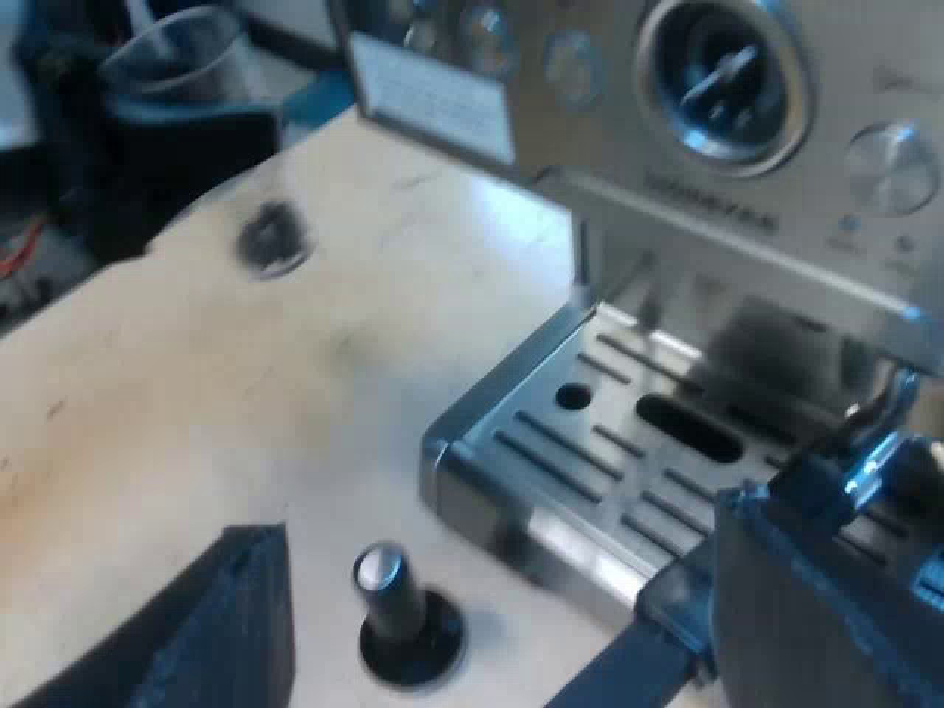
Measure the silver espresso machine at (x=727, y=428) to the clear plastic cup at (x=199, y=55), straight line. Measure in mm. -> 285 millimetres
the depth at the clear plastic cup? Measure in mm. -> 381 millimetres
